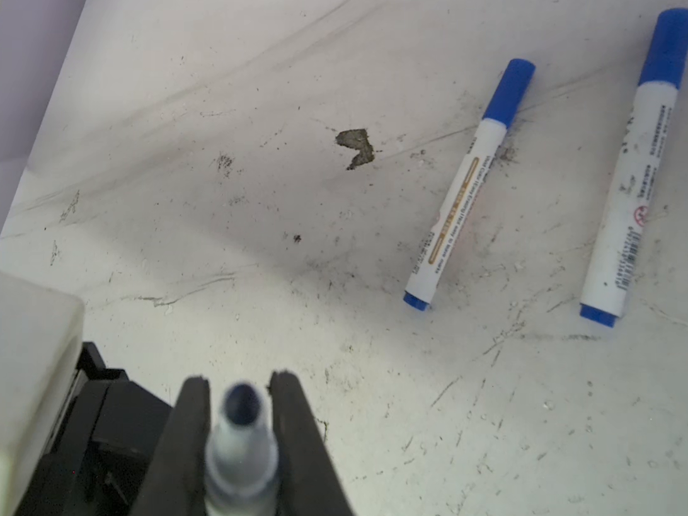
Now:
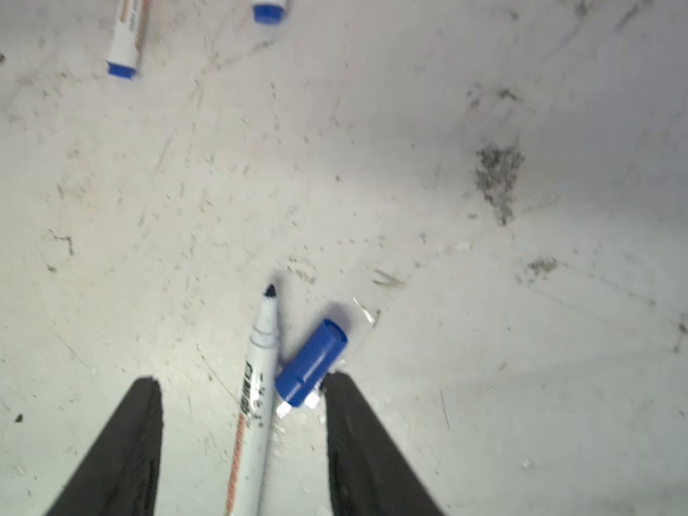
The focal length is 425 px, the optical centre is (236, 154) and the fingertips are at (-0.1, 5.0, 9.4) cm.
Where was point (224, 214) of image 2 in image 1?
[506, 490]
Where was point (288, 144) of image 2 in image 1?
[602, 454]
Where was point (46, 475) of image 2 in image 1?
out of view
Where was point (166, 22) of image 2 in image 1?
[468, 271]
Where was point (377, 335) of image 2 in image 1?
out of view
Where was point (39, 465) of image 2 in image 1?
out of view
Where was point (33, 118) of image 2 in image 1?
[315, 299]
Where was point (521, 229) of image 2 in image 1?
out of view
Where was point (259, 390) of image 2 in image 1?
out of view
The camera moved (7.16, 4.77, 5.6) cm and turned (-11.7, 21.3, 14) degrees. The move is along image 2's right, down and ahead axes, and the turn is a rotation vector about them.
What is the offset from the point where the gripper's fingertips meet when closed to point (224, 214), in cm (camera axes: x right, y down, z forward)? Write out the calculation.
Same point in image 1: (506, 490)
Lens distortion: small
Without the rotation = (506, 490) rotated by (11.7, -21.3, -14) degrees = (349, 292)
Parallax in x = 349 - 224 = 125 px
Pixels from centre = 349 - 236 = 113 px
Depth = (focal length · move right - pixels from centre · move ahead) / parallax = (425 · 7.16 - 113 · 5.6) / 125 = (3043 - 632.8) / 125 = 2410.2 / 125 = 19.3 cm
Right of the camera ≈ -0.6 cm
Down from the camera ≈ 2.5 cm
Offset = (right, down, depth) - fingertips = (-0.6, 2.5, 19.3) - (-0.1, 5.0, 9.4) = (-0.5, -2.5, 9.9) cm
Between the fingers? no
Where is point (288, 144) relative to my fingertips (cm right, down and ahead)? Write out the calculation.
Same point in image 1: (602, 454)
Lens distortion: small
Without the rotation = (602, 454) rotated by (11.7, -21.3, -14) degrees = (402, 243)
Parallax in x = 402 - 288 = 114 px
Pixels from centre = 402 - 236 = 166 px
Depth = (focal length · move right - pixels from centre · move ahead) / parallax = (425 · 7.16 - 166 · 5.6) / 114 = (3043 - 929.6) / 114 = 2113.4 / 114 = 18.5 cm
Right of the camera = (x - centre x) · depth / focal length = (288 - 236) · 18.5 / 425 = 2.3 cm
Down from the camera = (y - centre y) · depth / focal length = (144 - 154) · 18.5 / 425 = -0.4 cm
Offset = (right, down, depth) - fingertips = (2.3, -0.4, 18.5) - (-0.1, 5.0, 9.4) = (2.4, -5.4, 9.1) cm
Between the fingers? no
